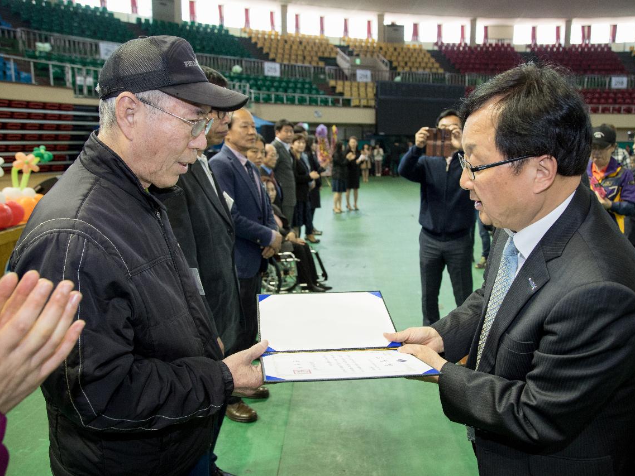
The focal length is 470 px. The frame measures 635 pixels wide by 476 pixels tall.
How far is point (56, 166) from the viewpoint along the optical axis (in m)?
11.4

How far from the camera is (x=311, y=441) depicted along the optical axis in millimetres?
2605

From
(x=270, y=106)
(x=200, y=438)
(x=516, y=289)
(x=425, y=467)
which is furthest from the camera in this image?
(x=270, y=106)

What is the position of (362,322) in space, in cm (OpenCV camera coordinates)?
(15, 28, 156)

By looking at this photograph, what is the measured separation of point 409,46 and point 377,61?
119 inches

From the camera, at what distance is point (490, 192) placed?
121 centimetres

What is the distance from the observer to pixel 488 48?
83.0 ft

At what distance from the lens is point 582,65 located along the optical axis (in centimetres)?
2414

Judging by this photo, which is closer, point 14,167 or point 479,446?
point 479,446

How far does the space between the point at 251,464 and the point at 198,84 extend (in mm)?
1940

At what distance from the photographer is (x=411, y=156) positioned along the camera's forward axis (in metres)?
3.45

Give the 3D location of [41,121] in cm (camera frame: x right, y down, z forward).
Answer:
(-641, -270, 1109)

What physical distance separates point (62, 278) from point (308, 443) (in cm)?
195

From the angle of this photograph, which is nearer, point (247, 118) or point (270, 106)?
point (247, 118)

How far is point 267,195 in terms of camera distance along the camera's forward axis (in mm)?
3450

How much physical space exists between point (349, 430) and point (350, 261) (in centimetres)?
380

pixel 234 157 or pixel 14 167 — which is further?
pixel 14 167

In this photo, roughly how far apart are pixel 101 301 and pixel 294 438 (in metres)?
1.89

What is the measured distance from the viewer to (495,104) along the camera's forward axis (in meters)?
1.14

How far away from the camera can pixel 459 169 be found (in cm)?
338

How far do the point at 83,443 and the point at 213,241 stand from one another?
1.14 m

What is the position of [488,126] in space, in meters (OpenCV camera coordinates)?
(0.42, -0.28, 1.16)

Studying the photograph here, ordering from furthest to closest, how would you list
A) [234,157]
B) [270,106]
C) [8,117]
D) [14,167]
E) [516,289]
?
1. [270,106]
2. [8,117]
3. [14,167]
4. [234,157]
5. [516,289]
